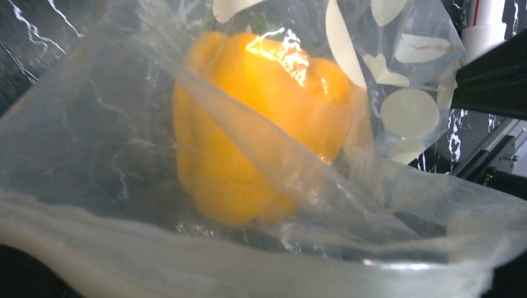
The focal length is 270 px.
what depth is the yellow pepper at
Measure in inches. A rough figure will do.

5

